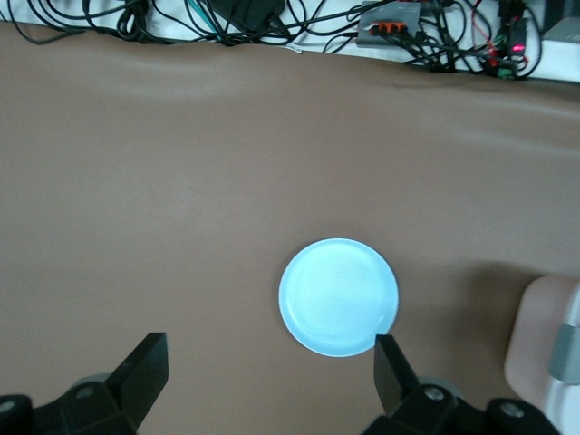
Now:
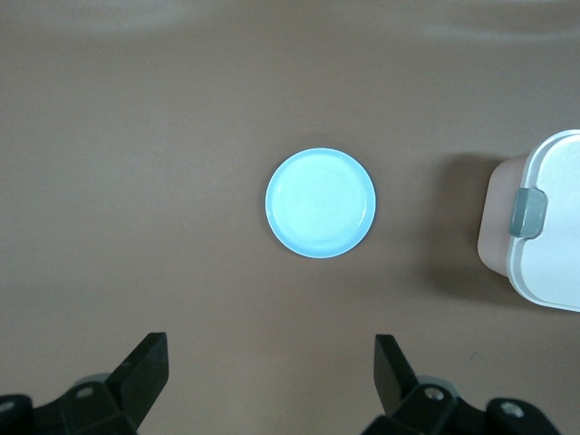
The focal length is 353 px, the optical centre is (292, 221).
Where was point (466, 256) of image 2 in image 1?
[490, 375]
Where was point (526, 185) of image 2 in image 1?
[572, 322]
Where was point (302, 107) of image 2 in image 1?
[331, 192]
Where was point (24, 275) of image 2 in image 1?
[15, 326]
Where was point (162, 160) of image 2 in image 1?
[179, 227]
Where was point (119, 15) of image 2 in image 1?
[162, 80]
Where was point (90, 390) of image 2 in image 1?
on the gripper
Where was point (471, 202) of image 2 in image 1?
[501, 316]
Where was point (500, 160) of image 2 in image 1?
[536, 275]
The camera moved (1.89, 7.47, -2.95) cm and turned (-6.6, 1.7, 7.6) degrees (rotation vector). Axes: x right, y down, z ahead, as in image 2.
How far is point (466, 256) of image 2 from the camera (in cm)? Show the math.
Same point in image 1: (490, 375)
Lens distortion: small
Corrected for the turn = (490, 375) rotated by (6.6, -1.7, -7.6) degrees = (484, 302)
Shift in y = 302 - 256 = 46 px
Pixels from centre = 302 - 221 = 81 px
Depth = (focal length · move down - pixels from centre · move ahead) / shift = (353 · 7.47 - 81 · (-2.95)) / 46 = (2636.91 - (-238.95)) / 46 = 2875.86 / 46 = 62.5 cm
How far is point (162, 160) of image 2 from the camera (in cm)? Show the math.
Same point in image 1: (179, 227)
Lens distortion: small
Corrected for the turn = (179, 227) rotated by (6.6, -1.7, -7.6) degrees = (166, 202)
Shift in y = 202 - 160 = 42 px
Pixels from centre = 202 - 221 = -19 px
Depth = (focal length · move down - pixels from centre · move ahead) / shift = (353 · 7.47 - (-19) · (-2.95)) / 42 = (2636.91 - 56.05) / 42 = 2580.86 / 42 = 61.4 cm
